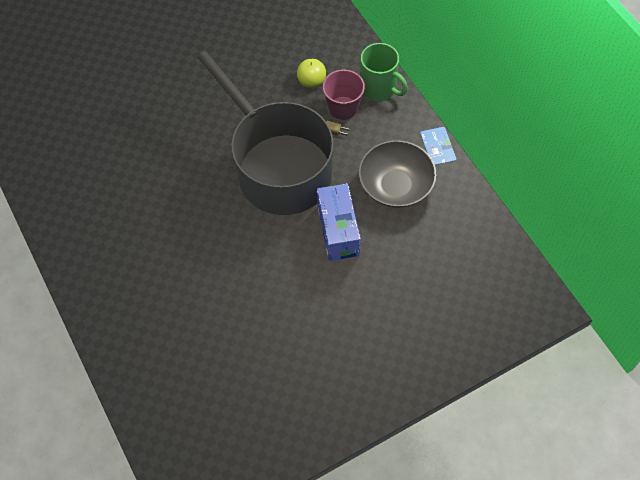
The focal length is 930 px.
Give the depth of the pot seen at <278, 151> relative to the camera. Looking through the camera, the pot seen at <278, 151> is about 6.4 feet away.
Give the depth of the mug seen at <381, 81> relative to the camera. Looking through the camera, the mug seen at <381, 81> is about 6.4 feet away.
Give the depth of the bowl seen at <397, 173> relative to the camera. Looking through the camera, the bowl seen at <397, 173> is about 6.3 feet away.
